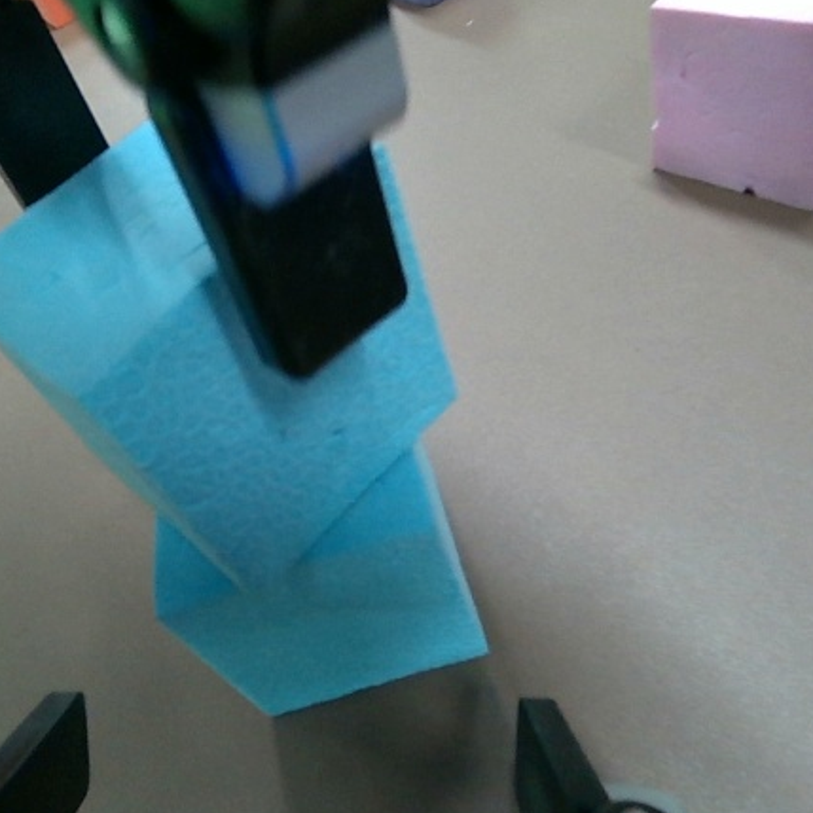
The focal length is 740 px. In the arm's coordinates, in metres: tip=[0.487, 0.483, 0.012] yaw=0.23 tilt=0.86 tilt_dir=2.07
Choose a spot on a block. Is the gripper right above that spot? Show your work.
Block: pixel (783, 88)
Going straight down, the gripper lands at: (343, 746)
Gap right in the picture ≈ 0.157 m
Gap up in the picture ≈ 0.168 m
Picture right, in the arm's axes = (cos(yaw), sin(yaw)) = (cos(0.23), sin(0.23)) = (0.974, 0.228)
Picture up, in the arm's axes = (-sin(yaw), cos(yaw)) = (-0.228, 0.974)
Move = gap right × picture right + gap up × picture up = 0.157 × (0.974, 0.228) + 0.168 × (-0.228, 0.974) = (0.115, 0.199) m
Goal = tip + move = (0.487, 0.483) + (0.115, 0.199) = (0.602, 0.682) m
Distance to move = √(0.115² + 0.199²) = 0.230 m
Lined up (within 0.02 m)? 0.230 ≥ 0.02, so no
